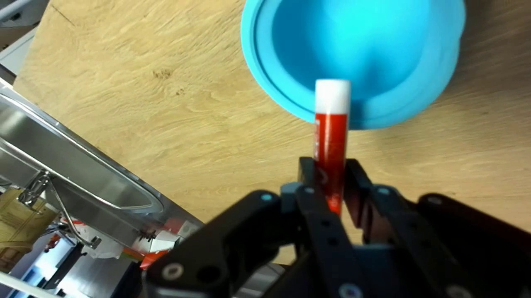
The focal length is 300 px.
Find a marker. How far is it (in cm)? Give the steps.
Position in the image: (332, 136)
Edges: (314, 146), (346, 147)
Span in the image = sqrt((346 - 314)**2 + (147 - 146)**2) = 32 px
Physical span ~ 1.6 cm
Depth = focal length * physical span / span in the image = 300 * 1.6 / 32 = 15.0 cm
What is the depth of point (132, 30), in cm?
28.0
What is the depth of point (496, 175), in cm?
25.8
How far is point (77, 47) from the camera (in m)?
0.334
